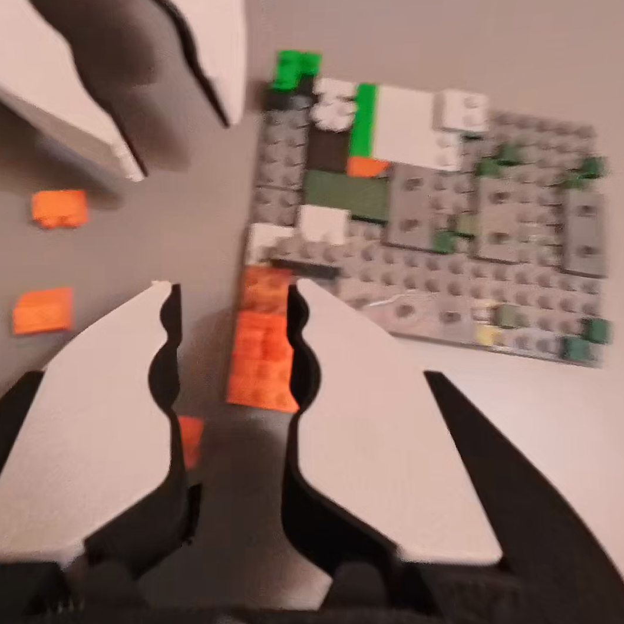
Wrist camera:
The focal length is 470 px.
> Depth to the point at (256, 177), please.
180 millimetres
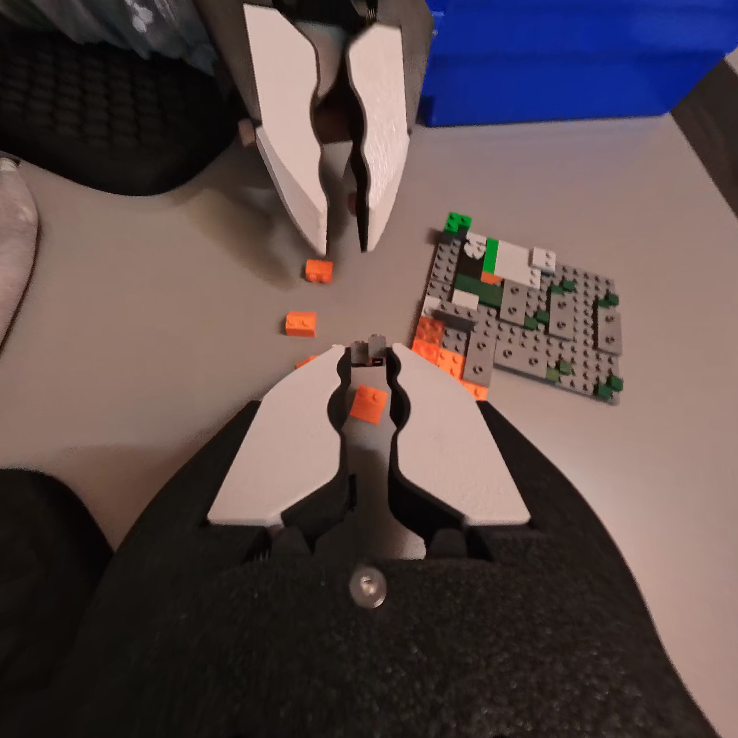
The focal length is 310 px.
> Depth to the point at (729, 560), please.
161 millimetres
